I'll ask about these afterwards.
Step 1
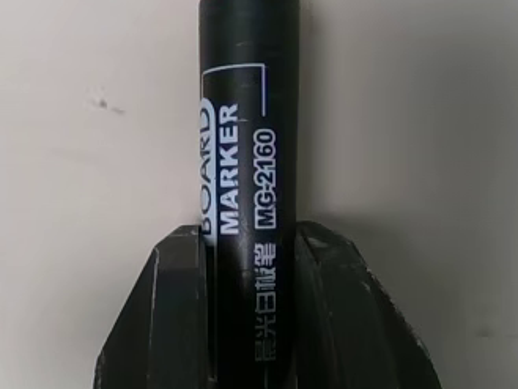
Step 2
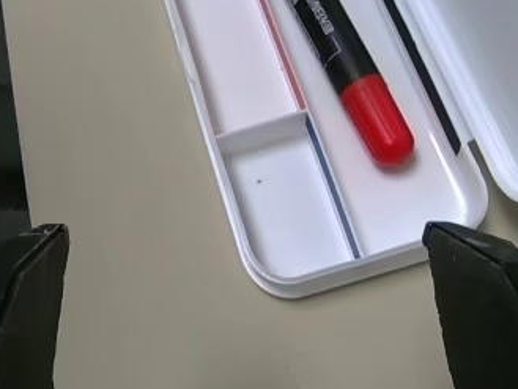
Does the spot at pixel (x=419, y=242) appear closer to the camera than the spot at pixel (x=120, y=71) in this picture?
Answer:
yep
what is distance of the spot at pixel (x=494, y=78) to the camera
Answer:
around 21.9 centimeters
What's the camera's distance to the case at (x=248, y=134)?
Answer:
around 23.5 centimeters
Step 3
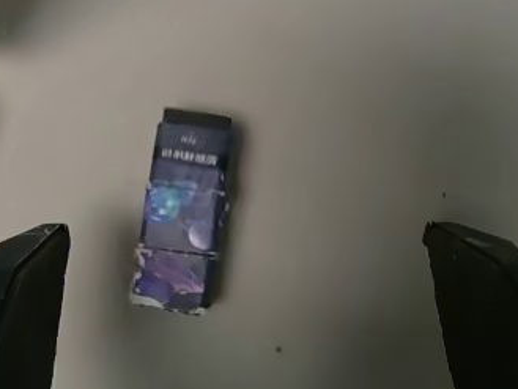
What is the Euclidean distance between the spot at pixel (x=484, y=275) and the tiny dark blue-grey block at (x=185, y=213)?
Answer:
around 5.9 centimeters
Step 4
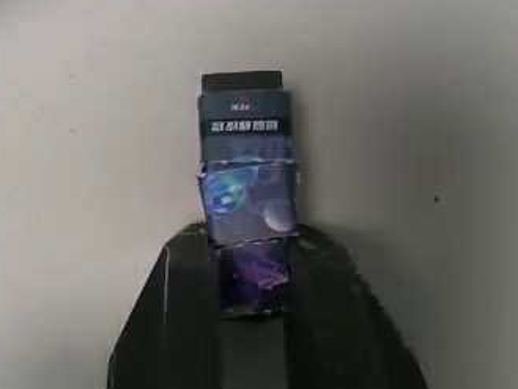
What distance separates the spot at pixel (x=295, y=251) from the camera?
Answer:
around 10.3 centimeters
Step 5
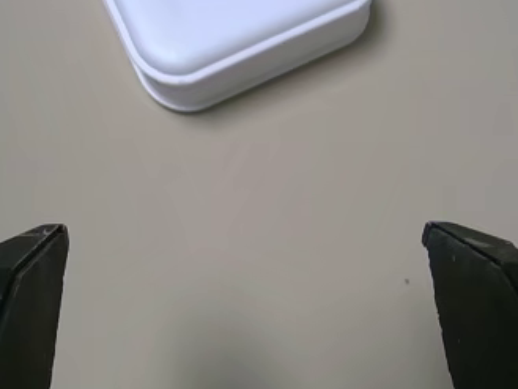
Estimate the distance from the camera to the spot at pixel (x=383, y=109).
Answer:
around 21.5 centimeters
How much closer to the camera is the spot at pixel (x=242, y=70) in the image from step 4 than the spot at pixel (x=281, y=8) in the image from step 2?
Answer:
14.3 centimeters
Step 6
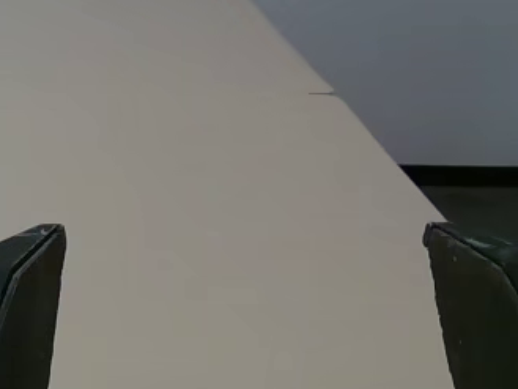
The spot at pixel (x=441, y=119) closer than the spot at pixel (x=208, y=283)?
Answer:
nope
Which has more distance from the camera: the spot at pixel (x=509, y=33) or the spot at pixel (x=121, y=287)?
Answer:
the spot at pixel (x=509, y=33)
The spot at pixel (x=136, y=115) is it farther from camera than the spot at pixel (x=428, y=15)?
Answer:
nope
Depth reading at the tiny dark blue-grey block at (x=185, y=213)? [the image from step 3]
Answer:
around 13.0 centimeters
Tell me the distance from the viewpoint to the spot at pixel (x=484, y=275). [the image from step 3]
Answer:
around 10.5 centimeters
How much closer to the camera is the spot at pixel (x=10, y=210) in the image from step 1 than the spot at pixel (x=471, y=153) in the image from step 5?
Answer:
8.6 centimeters
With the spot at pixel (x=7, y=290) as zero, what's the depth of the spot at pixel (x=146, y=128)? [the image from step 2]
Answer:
around 15.9 centimeters
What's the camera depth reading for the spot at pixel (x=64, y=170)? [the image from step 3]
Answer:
around 14.0 centimeters
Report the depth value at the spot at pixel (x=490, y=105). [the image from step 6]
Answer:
around 148.9 centimeters
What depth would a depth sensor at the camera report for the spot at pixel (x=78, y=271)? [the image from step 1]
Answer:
around 12.5 centimeters
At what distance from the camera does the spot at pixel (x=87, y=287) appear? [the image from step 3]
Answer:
around 13.8 centimeters
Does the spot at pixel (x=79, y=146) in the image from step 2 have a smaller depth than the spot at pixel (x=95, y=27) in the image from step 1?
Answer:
nope
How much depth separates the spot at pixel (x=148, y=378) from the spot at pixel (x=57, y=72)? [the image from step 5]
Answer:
around 2.9 centimeters
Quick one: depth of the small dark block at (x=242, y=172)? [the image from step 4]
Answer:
around 10.6 centimeters
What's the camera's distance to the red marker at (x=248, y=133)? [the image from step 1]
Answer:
around 11.4 centimeters
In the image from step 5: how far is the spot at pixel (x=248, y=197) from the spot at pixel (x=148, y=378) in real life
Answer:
around 6.6 centimeters
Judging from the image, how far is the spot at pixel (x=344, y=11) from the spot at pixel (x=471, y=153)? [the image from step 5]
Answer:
around 6.3 centimeters
